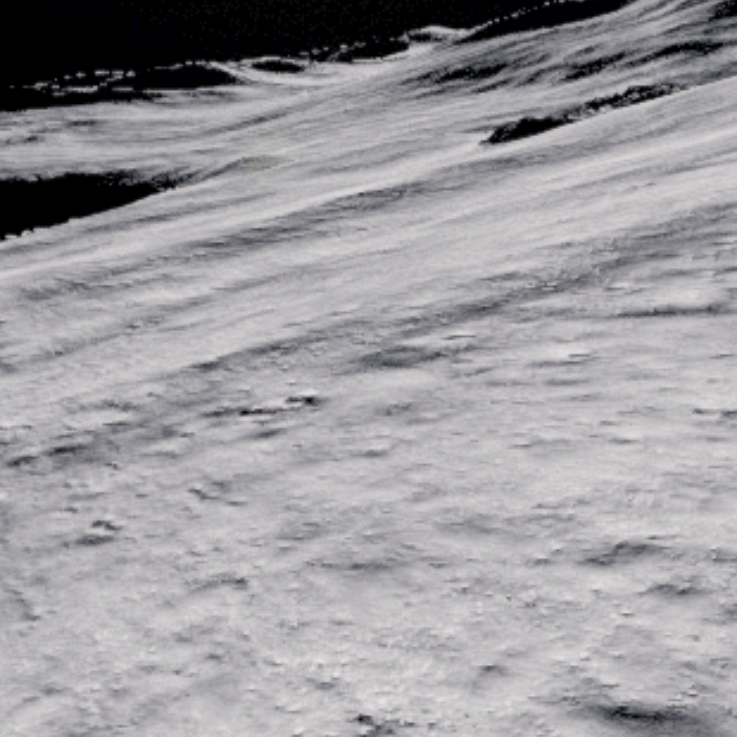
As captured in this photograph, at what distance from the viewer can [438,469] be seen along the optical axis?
43.6 feet

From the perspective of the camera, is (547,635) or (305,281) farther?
(305,281)

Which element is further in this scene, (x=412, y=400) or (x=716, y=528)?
(x=412, y=400)

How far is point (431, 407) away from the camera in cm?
1595

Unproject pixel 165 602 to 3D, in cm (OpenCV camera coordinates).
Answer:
(-304, 341, 1114)

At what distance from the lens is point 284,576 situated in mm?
11137

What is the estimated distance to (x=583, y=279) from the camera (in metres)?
22.3

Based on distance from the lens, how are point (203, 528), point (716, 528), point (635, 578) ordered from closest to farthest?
point (635, 578) → point (716, 528) → point (203, 528)

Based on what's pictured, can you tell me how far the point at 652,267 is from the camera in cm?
2182

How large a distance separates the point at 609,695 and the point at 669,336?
1032 centimetres

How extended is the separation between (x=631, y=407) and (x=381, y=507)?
4794mm

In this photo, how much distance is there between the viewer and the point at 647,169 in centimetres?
4006

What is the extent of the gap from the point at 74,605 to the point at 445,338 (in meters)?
11.5

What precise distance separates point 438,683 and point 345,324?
16.3 metres

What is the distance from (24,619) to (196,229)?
55499 mm

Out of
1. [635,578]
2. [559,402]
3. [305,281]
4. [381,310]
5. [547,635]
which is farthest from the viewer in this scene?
[305,281]

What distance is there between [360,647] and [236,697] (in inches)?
60.9

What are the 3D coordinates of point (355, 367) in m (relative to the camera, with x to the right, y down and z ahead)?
(-0.44, -0.08, 19.63)

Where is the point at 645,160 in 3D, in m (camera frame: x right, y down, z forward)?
(15.19, -11.84, 44.58)

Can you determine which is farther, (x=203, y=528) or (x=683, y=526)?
(x=203, y=528)

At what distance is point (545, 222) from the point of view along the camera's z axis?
106 feet

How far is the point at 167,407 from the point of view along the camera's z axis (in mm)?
20286

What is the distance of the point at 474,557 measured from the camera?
419 inches
